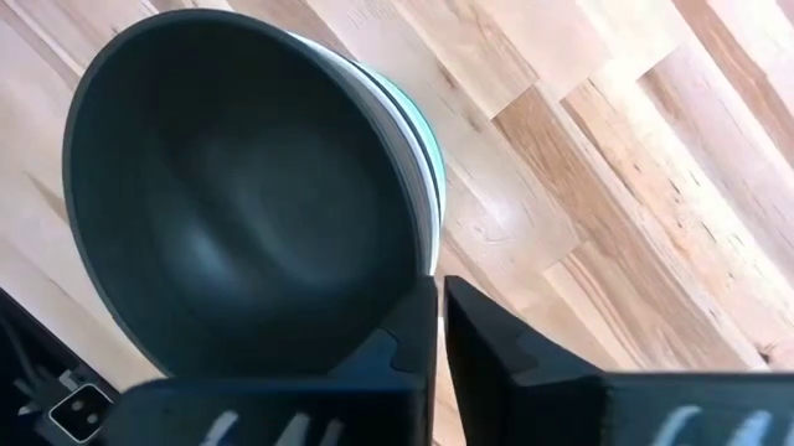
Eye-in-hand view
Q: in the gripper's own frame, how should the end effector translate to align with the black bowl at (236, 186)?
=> 90 millimeters left; 6 millimeters up
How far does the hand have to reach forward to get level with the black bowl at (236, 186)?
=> 88 millimeters
